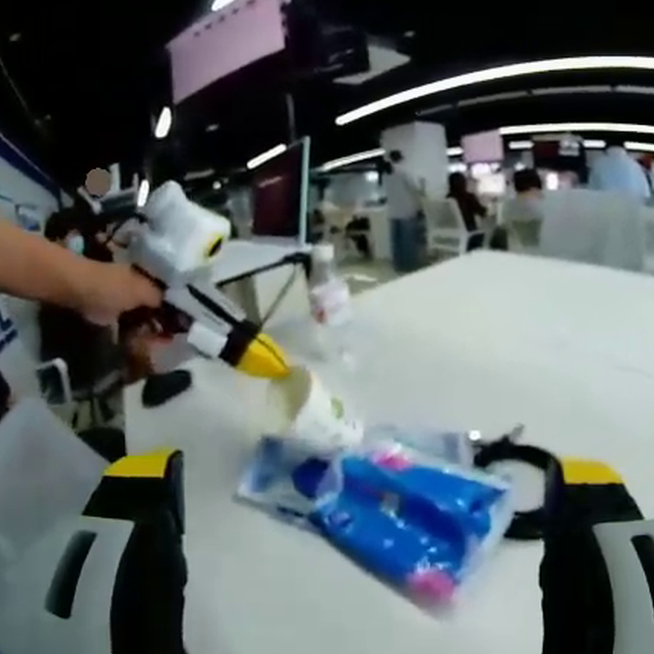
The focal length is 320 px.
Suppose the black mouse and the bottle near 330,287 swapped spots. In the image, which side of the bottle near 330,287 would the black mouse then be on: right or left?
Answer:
Right
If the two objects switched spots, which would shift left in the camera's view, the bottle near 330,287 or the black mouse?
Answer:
The bottle
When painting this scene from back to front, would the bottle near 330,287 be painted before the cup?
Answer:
Yes
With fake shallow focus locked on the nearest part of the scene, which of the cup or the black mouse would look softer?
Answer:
The black mouse
